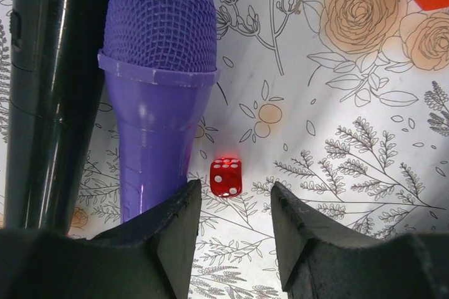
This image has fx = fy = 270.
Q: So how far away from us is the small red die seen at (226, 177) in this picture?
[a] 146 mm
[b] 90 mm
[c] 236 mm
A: a
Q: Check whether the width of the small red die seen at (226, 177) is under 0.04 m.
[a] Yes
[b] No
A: a
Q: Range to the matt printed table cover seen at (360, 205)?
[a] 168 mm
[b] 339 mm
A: a
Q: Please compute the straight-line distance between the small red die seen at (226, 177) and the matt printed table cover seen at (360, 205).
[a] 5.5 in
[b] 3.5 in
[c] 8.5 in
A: b
